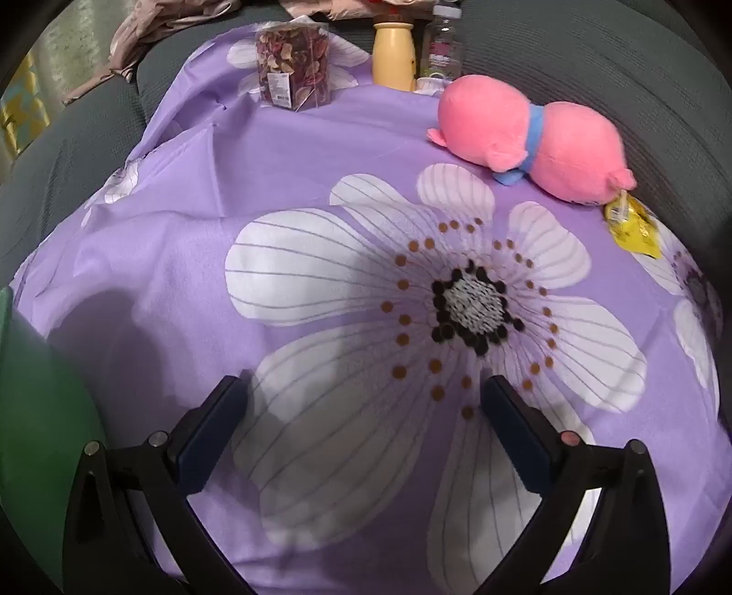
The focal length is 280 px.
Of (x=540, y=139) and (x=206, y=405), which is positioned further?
(x=540, y=139)

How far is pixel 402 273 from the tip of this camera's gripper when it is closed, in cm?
5.1

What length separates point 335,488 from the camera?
8.5 centimetres

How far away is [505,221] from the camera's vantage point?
16.2 centimetres

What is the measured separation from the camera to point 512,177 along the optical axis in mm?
167

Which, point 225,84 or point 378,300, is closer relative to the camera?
point 378,300

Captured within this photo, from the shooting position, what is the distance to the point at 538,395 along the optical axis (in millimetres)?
106

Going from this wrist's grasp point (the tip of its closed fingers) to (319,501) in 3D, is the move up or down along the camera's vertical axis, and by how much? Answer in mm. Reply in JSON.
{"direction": "down", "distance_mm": 37}

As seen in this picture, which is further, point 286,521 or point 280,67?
point 280,67

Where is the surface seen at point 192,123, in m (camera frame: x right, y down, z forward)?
(-0.250, -0.251, 0.284)

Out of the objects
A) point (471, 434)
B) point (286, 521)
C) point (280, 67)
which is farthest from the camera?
point (280, 67)

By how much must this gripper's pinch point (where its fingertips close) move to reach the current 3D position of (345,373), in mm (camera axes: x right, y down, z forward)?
(-10, -7, -21)

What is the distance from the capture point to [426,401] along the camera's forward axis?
0.105m

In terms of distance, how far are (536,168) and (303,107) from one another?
25.2 centimetres

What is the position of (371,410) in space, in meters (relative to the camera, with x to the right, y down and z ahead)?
(0.001, 0.042, 0.102)

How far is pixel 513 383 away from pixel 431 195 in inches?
5.00

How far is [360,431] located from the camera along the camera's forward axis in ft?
0.320

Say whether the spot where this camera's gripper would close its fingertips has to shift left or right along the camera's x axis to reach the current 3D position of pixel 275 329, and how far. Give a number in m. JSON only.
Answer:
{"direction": "left", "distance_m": 0.040}

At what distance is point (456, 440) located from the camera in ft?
0.314

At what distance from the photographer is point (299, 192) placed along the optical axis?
182mm

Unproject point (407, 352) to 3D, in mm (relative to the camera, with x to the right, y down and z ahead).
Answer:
(17, 22, 115)

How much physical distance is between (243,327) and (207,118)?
36.8 cm

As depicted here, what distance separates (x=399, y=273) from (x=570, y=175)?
13.7cm

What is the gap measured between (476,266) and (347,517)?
0.433 ft

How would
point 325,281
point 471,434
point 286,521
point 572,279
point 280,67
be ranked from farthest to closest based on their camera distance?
point 280,67, point 572,279, point 325,281, point 471,434, point 286,521

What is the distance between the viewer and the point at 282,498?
8.2cm

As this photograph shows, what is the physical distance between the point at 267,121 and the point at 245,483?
1.075ft
